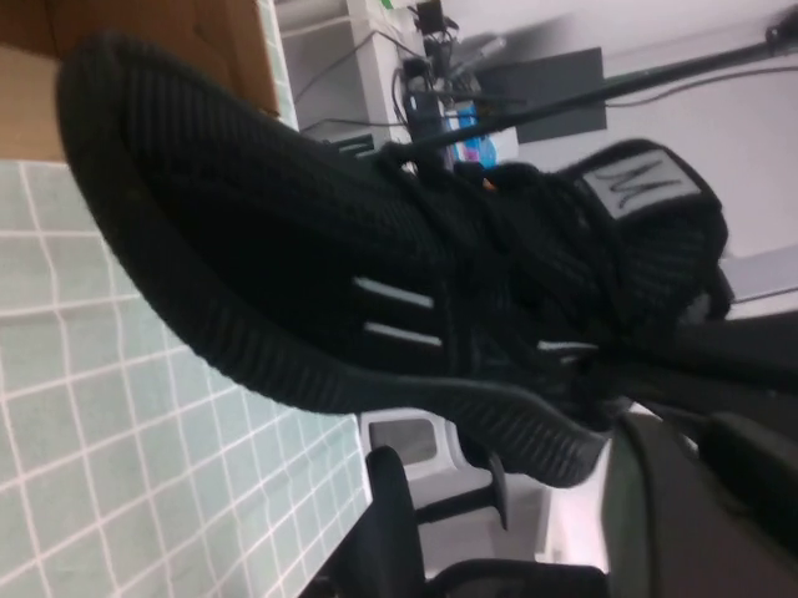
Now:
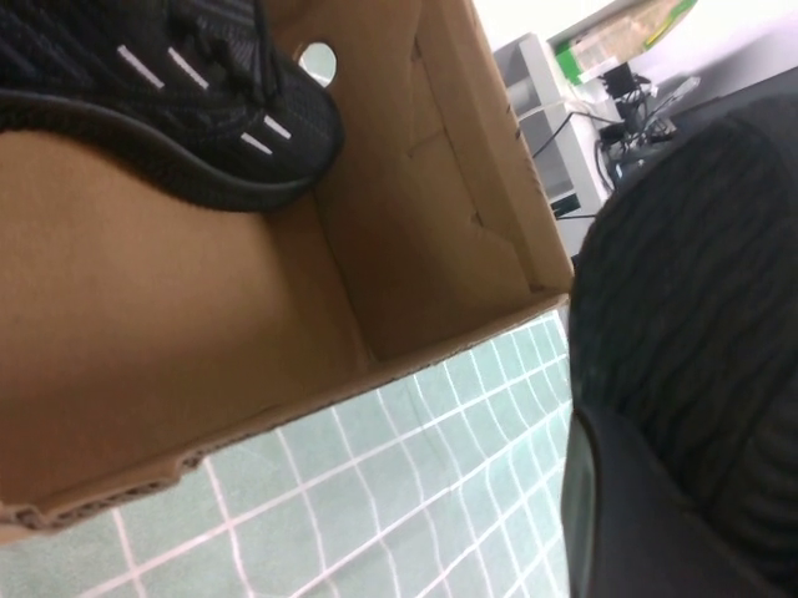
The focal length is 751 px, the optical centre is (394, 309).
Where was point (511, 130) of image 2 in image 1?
out of view
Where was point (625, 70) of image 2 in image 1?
[437, 9]
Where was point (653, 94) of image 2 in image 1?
[459, 40]
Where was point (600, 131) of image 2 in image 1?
[403, 60]
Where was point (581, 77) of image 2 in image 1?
[393, 3]
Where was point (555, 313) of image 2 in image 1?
hidden
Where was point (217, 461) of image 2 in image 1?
out of view
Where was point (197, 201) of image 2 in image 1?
out of view
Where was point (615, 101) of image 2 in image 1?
[423, 37]
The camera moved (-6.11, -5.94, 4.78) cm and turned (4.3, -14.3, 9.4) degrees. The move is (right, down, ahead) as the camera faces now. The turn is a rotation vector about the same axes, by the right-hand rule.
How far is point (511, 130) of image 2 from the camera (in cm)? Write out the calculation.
In image 1: out of view, so can't triangulate
Estimated depth ≈ 35.5 cm
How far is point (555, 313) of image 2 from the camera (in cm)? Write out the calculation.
In image 1: hidden, so can't triangulate
Estimated depth ≈ 69.1 cm
